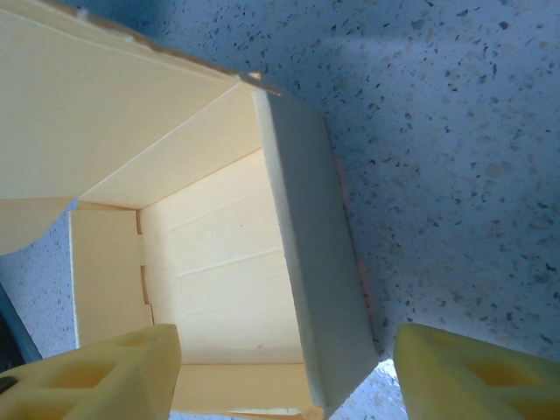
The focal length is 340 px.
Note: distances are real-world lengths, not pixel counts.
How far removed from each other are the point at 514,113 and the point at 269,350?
0.132 metres

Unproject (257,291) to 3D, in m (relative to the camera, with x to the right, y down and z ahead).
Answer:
(-0.011, 0.037, 0.162)

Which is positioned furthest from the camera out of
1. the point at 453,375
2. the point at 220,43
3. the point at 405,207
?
the point at 220,43

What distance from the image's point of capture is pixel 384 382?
126mm

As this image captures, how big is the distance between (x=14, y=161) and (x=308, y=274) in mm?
116

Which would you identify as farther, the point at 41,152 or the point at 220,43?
the point at 220,43

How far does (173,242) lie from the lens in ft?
0.655

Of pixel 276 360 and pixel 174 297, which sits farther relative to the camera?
pixel 174 297

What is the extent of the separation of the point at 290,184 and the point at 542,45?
0.085m

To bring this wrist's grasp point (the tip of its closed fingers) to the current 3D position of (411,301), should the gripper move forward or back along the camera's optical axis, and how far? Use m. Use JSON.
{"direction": "forward", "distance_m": 0.028}

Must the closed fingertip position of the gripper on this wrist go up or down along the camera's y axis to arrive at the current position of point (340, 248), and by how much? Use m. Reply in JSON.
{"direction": "up", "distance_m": 0.022}

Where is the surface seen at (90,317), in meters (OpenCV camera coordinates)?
(-0.106, 0.057, 0.188)

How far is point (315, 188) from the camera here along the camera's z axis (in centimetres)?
11.9

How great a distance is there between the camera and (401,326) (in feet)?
0.295

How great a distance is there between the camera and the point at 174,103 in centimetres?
11.0

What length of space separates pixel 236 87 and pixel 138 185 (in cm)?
9.8

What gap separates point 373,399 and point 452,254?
0.206ft

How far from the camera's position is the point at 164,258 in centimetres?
20.4

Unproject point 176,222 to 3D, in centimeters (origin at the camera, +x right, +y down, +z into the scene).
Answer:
(-6.1, 0.5, 19.8)

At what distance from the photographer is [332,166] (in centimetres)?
13.7

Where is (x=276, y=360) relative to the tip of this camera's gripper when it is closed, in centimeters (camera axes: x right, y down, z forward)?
(-0.3, 3.2, 6.2)

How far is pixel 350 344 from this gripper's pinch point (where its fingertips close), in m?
0.030

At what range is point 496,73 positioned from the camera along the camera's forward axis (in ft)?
0.350

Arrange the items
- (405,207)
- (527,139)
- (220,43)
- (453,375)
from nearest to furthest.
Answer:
1. (453,375)
2. (527,139)
3. (405,207)
4. (220,43)

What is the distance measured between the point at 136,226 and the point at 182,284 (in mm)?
54

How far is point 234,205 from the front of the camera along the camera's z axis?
0.171m
